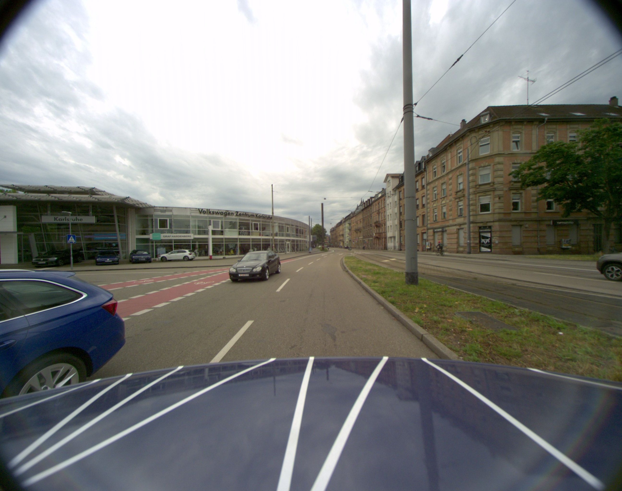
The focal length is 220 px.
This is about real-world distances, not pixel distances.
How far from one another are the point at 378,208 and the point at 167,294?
6280 cm

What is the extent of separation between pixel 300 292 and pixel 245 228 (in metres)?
30.3

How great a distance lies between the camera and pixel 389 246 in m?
55.7

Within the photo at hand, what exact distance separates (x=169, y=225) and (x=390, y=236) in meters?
46.5

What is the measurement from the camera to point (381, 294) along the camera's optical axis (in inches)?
258

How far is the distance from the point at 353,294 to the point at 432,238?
34298mm

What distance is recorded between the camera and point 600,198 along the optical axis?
21.4 metres

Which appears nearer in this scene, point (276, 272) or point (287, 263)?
point (276, 272)

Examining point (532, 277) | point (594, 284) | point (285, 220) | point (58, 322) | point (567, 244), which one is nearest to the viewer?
point (58, 322)

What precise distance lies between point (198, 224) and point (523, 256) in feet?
132

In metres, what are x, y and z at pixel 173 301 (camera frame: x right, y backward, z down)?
(-4.67, -7.33, 1.81)

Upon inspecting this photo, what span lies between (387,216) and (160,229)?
47659 millimetres

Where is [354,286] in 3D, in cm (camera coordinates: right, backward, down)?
(166, -864, 154)

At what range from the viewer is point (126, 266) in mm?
22431

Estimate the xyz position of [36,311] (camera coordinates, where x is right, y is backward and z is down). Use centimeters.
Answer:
(-259, -205, 59)

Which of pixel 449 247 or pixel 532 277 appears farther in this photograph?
pixel 449 247

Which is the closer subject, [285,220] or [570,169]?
[570,169]

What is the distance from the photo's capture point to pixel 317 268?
15.9 metres

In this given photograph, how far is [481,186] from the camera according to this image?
26.2 m

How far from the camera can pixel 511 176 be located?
25.1 metres

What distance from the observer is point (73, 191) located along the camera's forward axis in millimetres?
30728

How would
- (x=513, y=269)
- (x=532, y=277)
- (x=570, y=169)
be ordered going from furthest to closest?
(x=570, y=169)
(x=513, y=269)
(x=532, y=277)

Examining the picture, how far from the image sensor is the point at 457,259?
21680 millimetres
